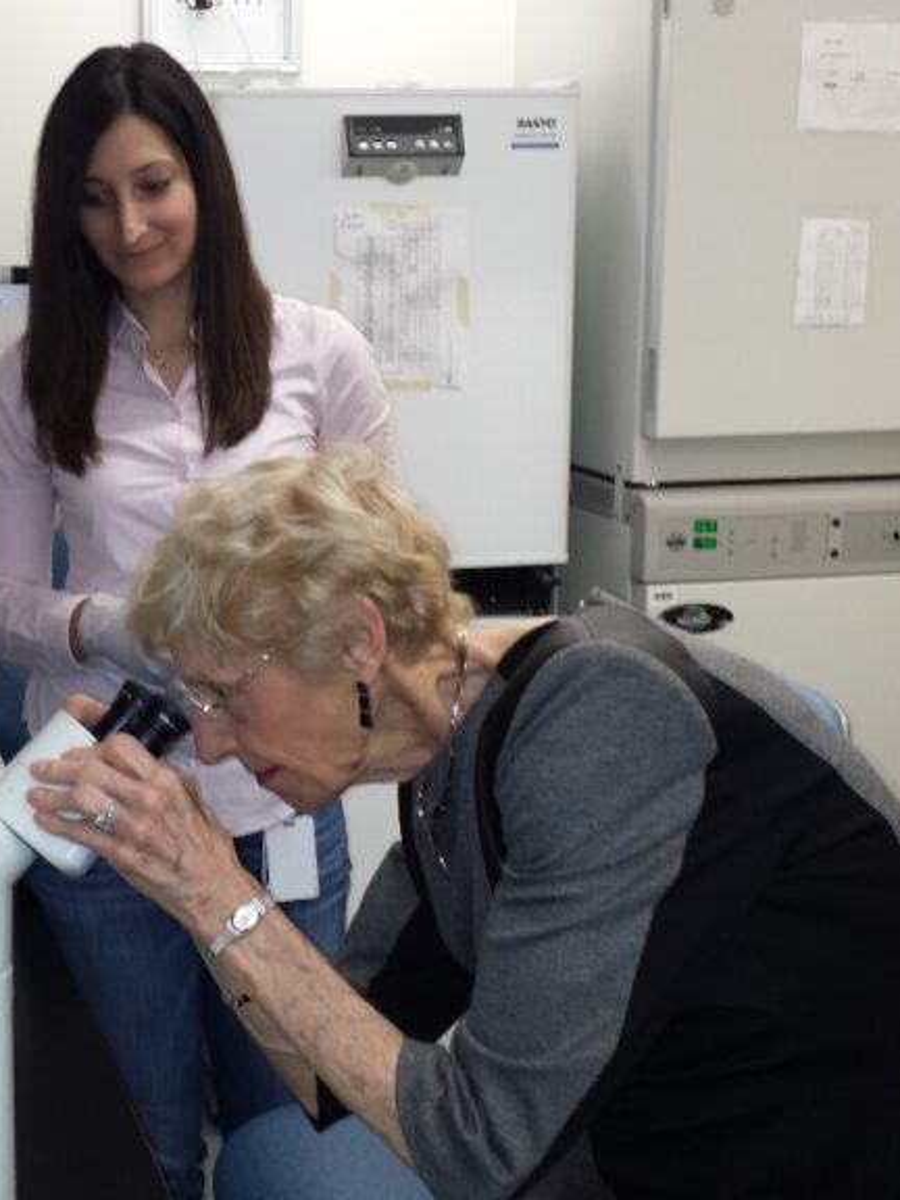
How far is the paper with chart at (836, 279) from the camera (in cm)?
274.0
